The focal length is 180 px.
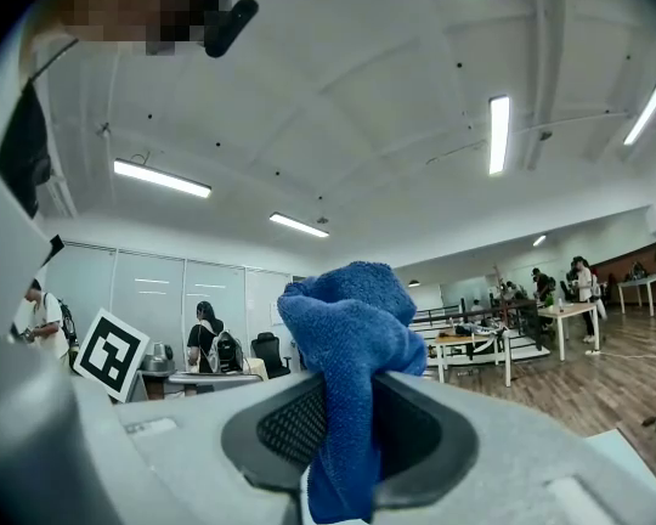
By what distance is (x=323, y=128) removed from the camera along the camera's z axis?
2.30 metres

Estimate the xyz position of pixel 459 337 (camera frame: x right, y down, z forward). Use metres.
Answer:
(1.757, 0.995, 1.964)

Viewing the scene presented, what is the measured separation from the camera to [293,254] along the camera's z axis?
4.41 m

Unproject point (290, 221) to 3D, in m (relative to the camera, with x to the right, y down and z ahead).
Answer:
(-0.590, -0.645, 2.903)

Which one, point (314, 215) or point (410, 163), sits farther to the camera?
point (314, 215)

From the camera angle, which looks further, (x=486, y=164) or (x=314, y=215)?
(x=314, y=215)

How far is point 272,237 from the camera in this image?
410.5 centimetres

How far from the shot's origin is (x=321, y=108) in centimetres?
202.3

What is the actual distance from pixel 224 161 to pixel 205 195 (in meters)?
0.88

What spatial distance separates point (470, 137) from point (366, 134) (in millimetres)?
1660

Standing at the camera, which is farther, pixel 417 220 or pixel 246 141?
pixel 417 220

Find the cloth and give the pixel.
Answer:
(349,331)

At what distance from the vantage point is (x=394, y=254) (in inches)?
151.97

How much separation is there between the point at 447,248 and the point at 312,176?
285.1cm

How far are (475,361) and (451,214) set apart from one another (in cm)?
286.3

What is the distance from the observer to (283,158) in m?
2.73

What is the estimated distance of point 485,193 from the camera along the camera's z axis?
8.923 feet

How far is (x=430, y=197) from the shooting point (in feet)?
11.22
